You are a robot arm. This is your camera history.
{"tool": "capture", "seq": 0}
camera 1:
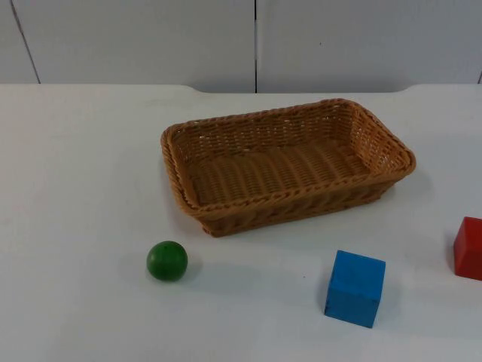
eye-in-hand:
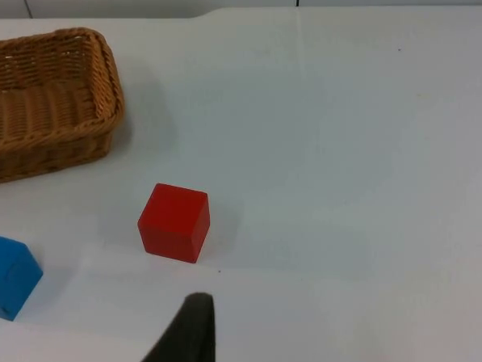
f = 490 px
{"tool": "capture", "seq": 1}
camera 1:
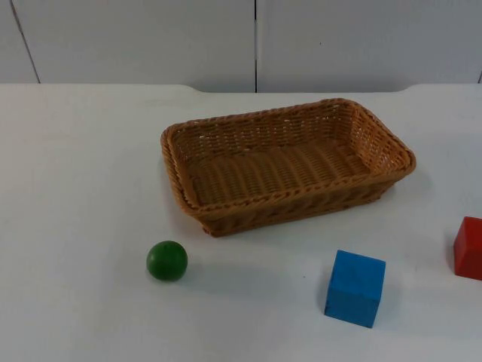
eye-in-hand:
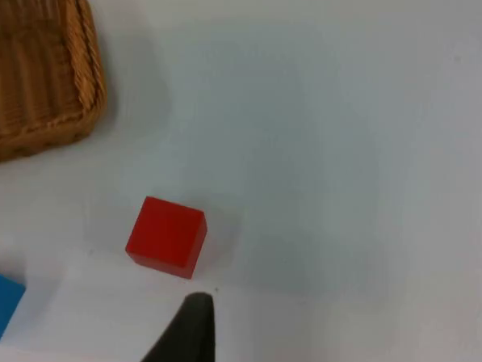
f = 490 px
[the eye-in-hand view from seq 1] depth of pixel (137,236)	38 cm
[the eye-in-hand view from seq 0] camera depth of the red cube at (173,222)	42 cm
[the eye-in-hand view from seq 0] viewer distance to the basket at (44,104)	57 cm
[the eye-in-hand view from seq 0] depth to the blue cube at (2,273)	39 cm
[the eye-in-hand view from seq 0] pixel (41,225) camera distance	48 cm
